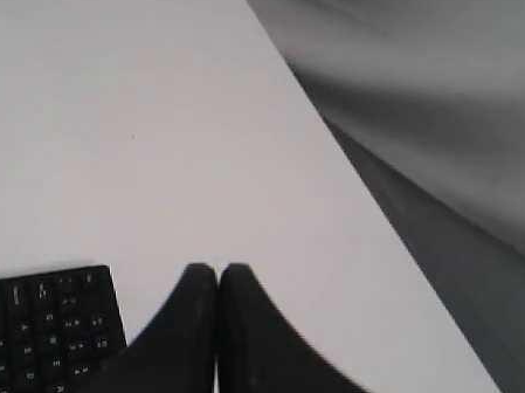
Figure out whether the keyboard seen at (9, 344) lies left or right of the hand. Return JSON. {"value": "left"}
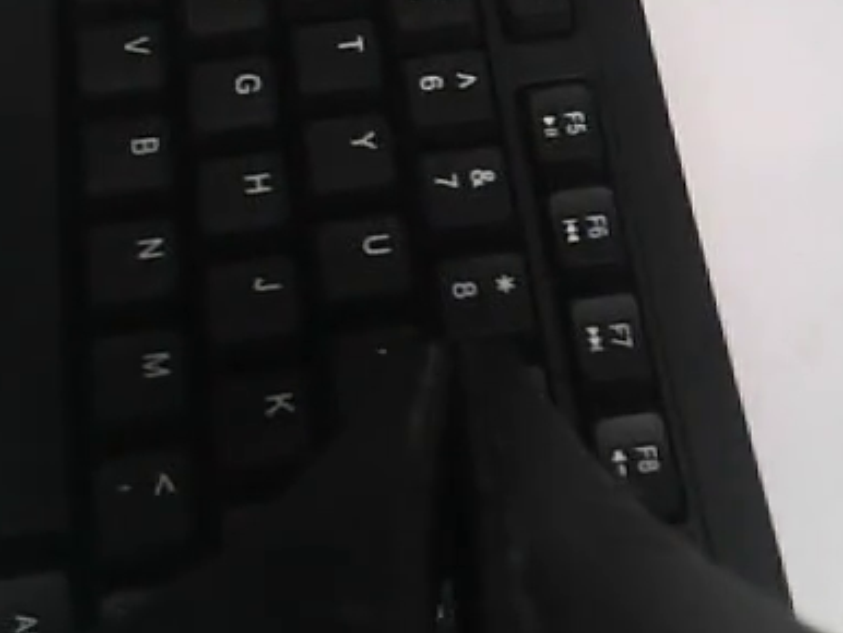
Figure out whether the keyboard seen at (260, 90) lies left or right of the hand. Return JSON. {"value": "left"}
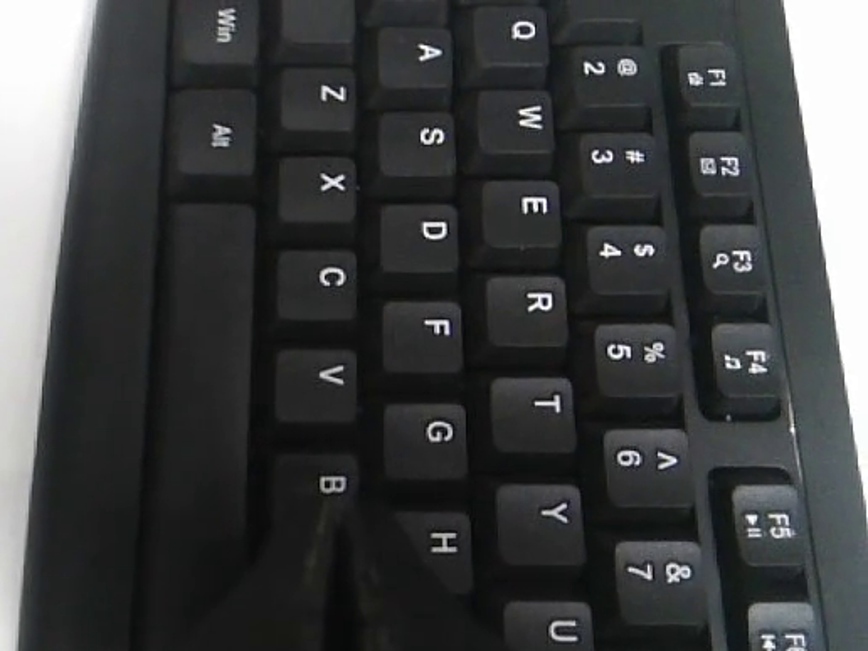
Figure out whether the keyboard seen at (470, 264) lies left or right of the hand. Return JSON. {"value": "right"}
